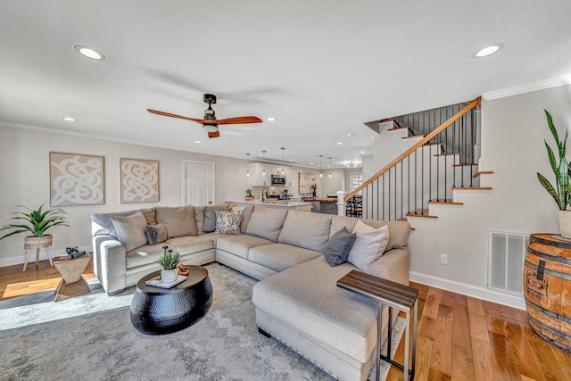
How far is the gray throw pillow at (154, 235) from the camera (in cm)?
311.5
